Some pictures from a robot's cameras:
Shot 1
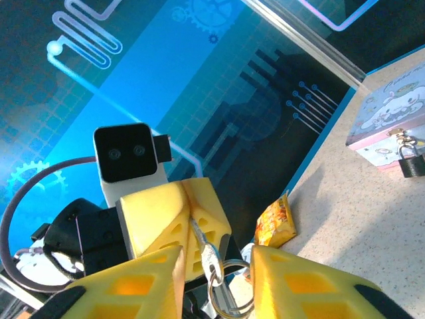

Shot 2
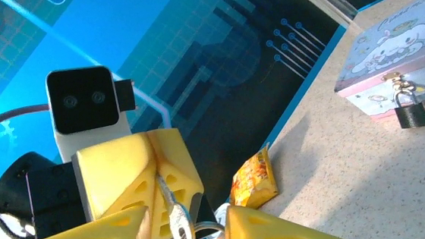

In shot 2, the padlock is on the right.
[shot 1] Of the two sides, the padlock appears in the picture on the right.
